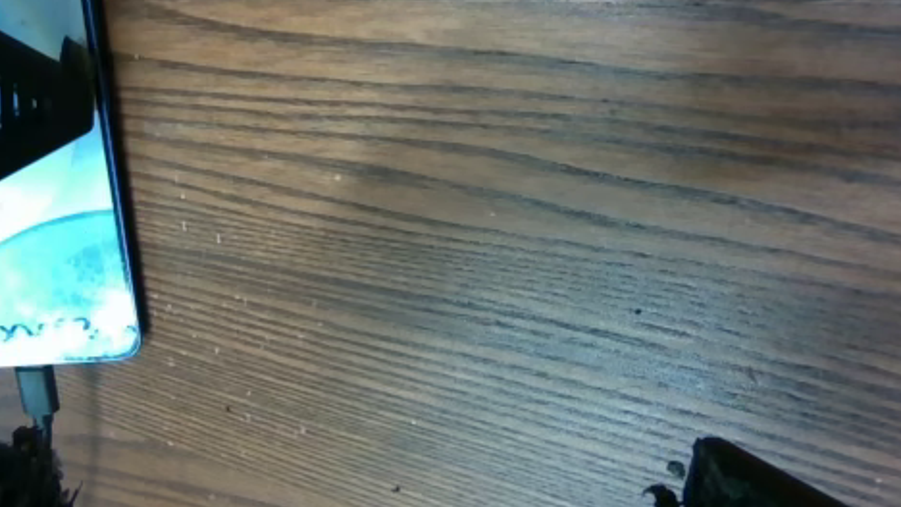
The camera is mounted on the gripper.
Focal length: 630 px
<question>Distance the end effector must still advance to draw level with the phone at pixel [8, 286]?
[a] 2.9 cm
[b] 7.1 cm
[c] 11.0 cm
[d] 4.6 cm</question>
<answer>c</answer>
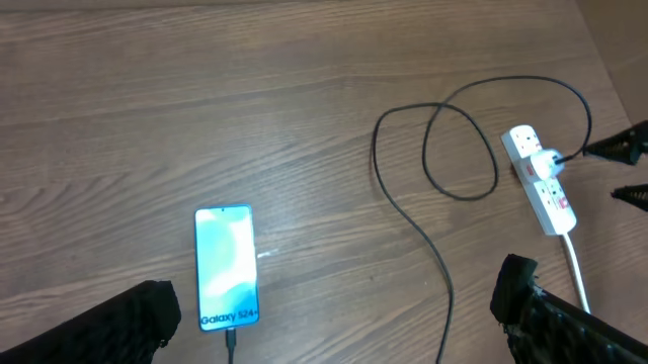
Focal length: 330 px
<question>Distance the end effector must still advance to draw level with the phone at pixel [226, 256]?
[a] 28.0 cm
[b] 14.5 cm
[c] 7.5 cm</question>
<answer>a</answer>
